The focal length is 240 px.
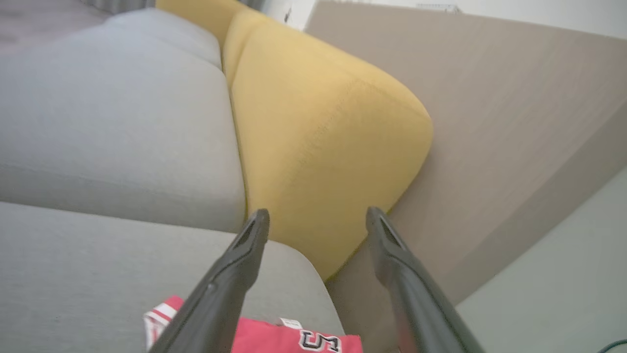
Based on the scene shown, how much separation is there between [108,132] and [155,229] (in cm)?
26.3

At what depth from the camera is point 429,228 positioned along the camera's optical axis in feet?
1.628

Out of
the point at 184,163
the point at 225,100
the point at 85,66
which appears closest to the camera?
the point at 184,163

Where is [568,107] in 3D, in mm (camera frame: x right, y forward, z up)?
(360, 325, 128)

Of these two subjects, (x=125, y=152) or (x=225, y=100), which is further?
(x=225, y=100)

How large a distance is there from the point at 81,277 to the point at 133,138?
31.6 cm

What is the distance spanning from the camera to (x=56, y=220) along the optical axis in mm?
254

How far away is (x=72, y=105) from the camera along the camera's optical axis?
424mm

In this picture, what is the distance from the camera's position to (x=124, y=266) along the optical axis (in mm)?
252

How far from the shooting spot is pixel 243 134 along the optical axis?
0.632m

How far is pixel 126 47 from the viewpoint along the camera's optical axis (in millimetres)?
741

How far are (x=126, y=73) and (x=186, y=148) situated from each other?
0.325 m

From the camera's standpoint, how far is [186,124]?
0.570 m

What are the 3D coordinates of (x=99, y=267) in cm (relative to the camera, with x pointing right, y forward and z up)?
(-21.9, 23.9, -7.2)

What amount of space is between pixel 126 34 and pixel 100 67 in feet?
1.332

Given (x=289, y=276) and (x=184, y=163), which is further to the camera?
(x=184, y=163)

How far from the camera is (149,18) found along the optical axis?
115.6 centimetres

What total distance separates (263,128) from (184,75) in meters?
0.497

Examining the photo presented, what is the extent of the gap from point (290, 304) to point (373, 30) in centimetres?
79.0

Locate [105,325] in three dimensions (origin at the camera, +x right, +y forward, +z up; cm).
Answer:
(-18.4, 20.4, -11.3)

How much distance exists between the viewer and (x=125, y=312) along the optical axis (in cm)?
22.0

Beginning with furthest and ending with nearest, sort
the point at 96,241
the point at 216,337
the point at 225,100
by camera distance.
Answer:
the point at 225,100 → the point at 96,241 → the point at 216,337

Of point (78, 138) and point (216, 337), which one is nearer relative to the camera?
point (216, 337)
